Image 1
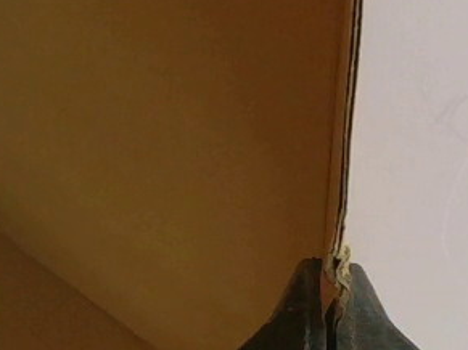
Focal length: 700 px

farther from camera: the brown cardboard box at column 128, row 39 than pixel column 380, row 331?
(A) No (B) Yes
B

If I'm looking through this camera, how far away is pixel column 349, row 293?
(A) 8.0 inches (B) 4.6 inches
B

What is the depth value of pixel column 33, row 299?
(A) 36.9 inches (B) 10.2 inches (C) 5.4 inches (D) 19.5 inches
B

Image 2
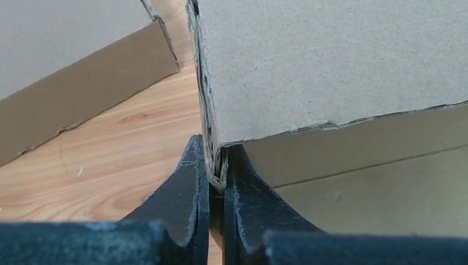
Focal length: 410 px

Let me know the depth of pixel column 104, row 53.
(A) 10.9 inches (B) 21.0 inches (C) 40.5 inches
A

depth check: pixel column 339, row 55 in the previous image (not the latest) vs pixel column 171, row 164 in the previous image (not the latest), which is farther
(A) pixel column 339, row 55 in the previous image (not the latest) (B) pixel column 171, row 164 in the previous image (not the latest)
B

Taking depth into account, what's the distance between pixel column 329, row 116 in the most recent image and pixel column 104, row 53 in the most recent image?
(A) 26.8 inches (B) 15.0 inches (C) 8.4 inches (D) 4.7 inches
C

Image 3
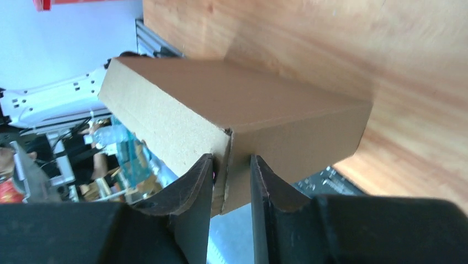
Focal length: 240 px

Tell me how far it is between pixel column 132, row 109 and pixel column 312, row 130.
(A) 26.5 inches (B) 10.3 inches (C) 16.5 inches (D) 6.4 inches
D

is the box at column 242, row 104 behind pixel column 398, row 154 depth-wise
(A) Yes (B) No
B

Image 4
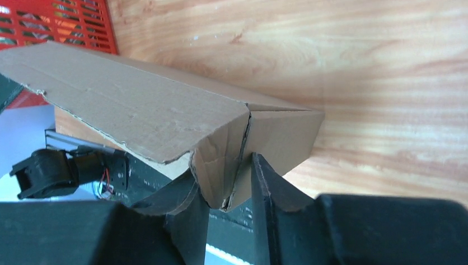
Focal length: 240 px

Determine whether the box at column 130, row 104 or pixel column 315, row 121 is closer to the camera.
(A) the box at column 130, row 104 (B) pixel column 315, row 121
A

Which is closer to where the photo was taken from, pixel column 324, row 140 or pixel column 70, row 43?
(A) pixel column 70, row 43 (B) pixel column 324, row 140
B

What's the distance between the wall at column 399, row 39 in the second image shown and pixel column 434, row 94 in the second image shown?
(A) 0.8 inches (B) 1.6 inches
A

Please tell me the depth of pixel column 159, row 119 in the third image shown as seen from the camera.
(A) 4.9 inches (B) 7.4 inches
B

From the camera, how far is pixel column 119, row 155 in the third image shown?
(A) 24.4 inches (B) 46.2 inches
B

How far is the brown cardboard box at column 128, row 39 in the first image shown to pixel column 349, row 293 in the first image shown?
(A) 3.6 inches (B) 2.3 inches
A

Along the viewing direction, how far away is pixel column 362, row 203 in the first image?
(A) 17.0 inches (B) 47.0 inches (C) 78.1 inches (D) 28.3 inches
D

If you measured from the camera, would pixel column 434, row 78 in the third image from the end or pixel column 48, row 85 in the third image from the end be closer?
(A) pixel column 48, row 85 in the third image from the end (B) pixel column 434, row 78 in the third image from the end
B

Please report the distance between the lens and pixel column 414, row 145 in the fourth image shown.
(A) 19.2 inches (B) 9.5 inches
B

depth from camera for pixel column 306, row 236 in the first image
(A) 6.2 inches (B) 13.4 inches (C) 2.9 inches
A

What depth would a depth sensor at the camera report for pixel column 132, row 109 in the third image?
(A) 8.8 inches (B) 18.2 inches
A

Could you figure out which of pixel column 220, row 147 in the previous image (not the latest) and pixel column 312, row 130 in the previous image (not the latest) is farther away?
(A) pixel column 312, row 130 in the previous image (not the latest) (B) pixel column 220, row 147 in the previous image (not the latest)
A

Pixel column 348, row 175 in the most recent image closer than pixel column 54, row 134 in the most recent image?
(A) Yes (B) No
A

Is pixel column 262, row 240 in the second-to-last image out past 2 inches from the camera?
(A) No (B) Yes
B

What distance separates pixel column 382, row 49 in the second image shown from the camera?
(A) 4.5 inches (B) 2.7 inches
A

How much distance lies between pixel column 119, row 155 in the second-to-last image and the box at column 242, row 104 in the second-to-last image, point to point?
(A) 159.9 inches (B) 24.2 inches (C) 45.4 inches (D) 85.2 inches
C

